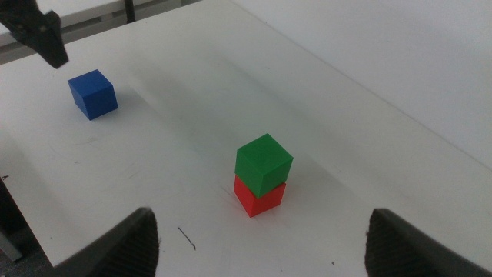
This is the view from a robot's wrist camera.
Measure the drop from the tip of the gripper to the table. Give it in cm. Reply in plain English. The drop is 30.9 cm.
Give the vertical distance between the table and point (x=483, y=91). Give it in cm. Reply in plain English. Its height is 11.1 cm.
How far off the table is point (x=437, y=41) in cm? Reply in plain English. Its height is 14.8 cm.
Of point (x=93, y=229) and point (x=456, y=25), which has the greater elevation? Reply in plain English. It's point (x=456, y=25).
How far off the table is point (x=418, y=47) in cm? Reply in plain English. It's 12.4 cm up.
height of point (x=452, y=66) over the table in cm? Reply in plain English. It's 12.3 cm up.
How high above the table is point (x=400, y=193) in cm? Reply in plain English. Its height is 0.0 cm.
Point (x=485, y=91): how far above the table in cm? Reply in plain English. It's 11.3 cm up.
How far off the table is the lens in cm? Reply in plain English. The camera is at 41.7 cm.
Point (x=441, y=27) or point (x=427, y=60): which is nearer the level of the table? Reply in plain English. It's point (x=427, y=60).
